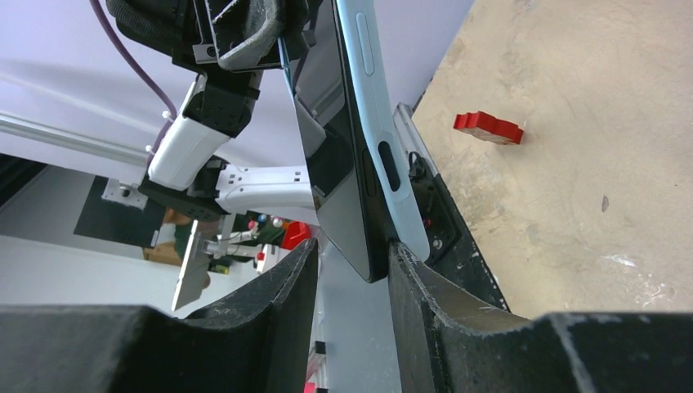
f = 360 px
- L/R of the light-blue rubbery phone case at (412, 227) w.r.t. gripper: right
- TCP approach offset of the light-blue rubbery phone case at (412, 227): 14 mm
